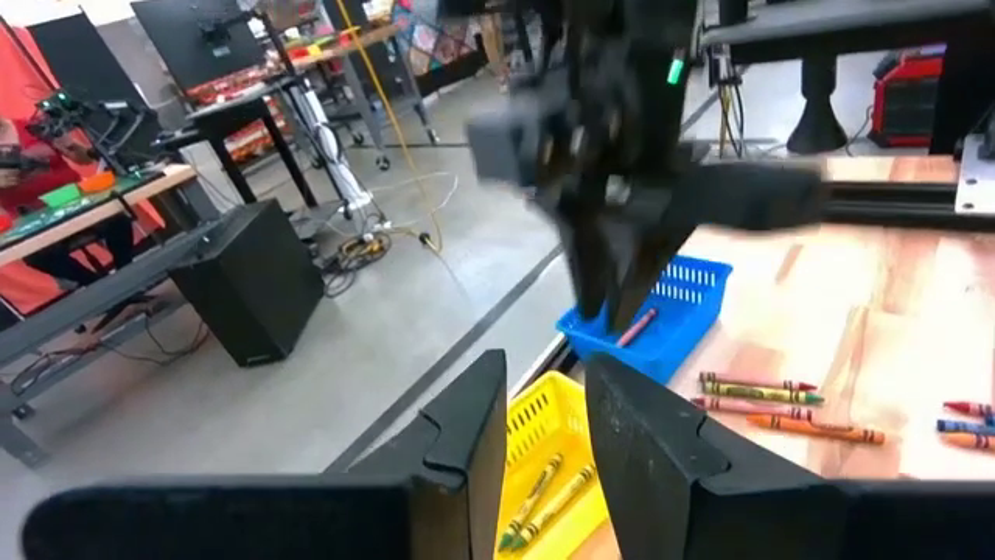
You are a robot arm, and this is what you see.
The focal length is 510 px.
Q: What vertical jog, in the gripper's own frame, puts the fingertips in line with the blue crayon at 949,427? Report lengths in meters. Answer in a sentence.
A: Nudge it 0.161 m down.
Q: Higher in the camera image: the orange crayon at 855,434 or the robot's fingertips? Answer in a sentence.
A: The robot's fingertips are higher in the camera image.
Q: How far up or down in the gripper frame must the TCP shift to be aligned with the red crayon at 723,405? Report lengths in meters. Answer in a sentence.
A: Shift 0.186 m down to line up.
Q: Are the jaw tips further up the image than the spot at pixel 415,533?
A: Yes.
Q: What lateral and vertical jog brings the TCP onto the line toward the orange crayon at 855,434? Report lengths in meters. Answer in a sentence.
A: Slide 0.253 m right and 0.177 m down.
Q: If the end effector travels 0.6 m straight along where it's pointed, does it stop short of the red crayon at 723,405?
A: no
